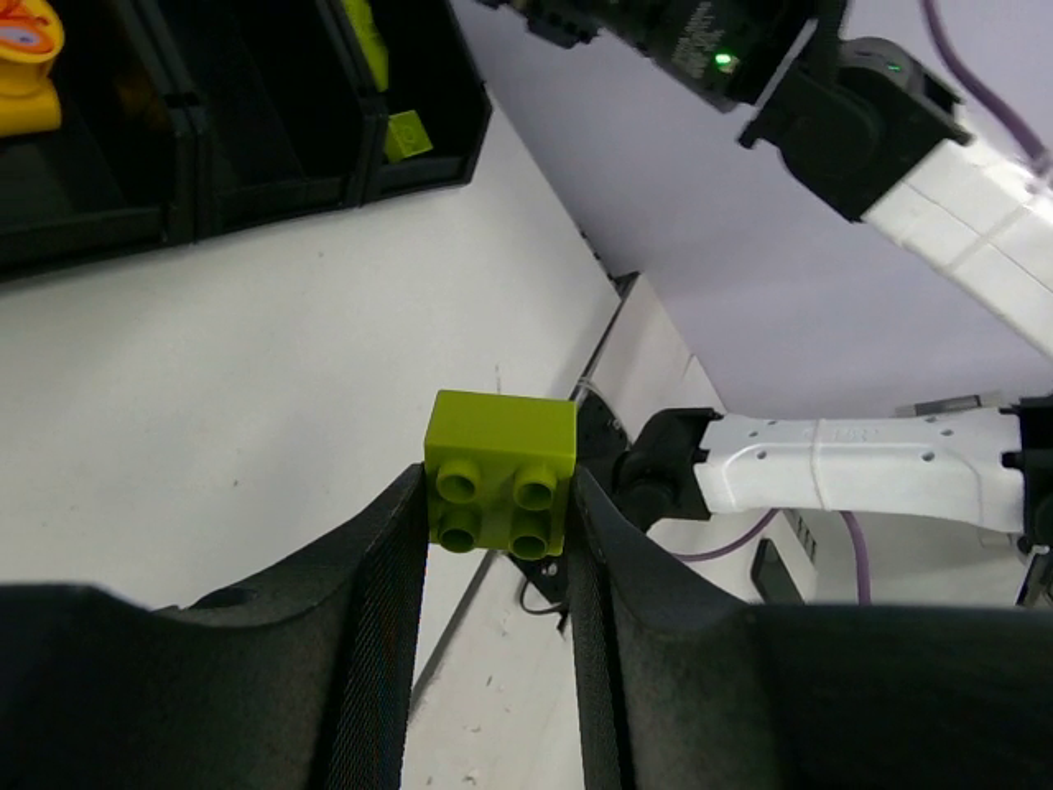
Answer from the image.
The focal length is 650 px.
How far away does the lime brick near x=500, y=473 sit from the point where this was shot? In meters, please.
Close to 0.131 meters.

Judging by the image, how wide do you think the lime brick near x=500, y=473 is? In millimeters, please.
30 millimeters, roughly.

